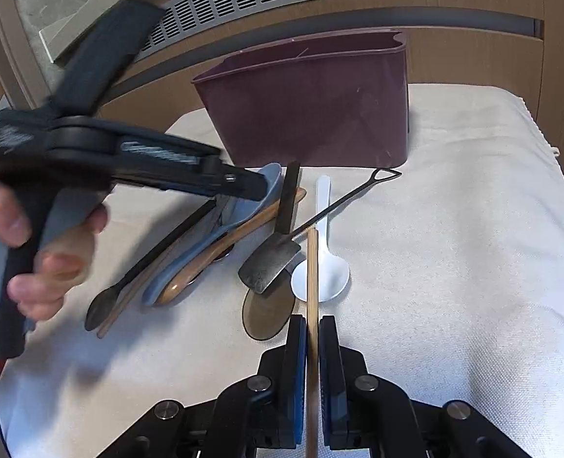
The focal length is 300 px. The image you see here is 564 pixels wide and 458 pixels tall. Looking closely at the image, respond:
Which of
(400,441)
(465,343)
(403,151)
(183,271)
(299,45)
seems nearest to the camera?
(400,441)

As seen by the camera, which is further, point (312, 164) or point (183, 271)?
point (312, 164)

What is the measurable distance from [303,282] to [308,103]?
0.138 m

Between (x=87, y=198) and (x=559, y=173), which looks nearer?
(x=87, y=198)

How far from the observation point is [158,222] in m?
0.287

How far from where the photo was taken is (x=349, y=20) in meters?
0.330

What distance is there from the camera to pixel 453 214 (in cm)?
18.1

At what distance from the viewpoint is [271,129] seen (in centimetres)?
25.5

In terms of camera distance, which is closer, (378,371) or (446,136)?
(378,371)

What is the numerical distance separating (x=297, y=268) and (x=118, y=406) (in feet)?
0.520

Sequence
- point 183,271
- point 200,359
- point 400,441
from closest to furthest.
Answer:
point 400,441, point 200,359, point 183,271

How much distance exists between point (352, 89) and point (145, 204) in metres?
0.253

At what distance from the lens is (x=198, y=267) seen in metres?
0.210

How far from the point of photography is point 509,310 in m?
0.121

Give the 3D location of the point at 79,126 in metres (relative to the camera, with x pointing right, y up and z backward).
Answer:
(-0.082, 0.041, -0.095)

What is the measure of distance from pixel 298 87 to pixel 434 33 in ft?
0.809

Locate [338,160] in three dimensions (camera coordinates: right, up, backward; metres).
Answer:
(0.049, 0.060, -0.254)

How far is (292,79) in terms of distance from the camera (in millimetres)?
209

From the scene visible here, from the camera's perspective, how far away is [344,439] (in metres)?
0.060

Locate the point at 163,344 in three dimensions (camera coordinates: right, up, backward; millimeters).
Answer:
(-83, -77, -183)

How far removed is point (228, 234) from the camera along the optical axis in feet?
0.745

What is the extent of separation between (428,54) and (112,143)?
1.279ft

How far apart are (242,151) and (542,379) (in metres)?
0.297
